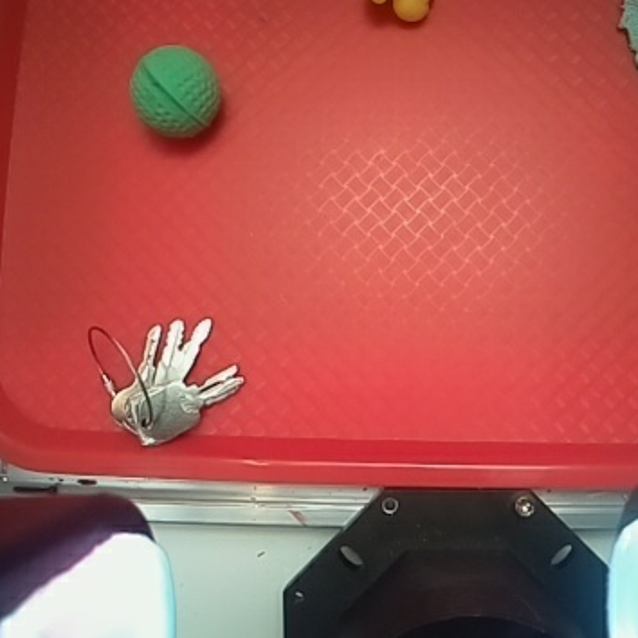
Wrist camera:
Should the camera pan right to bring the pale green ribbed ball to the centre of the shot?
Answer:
No.
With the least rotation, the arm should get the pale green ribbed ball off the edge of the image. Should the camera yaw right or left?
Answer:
Right.
